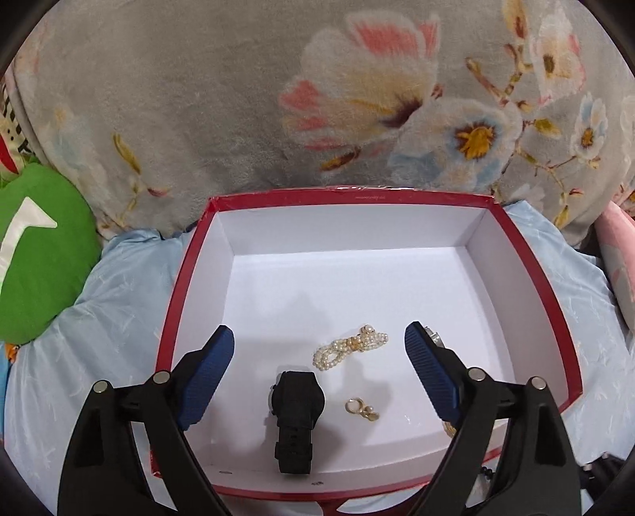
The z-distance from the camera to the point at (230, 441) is 6.2 inches.
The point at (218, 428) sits 6.5 inches from the camera.
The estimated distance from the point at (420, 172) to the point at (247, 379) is 13.2 inches.
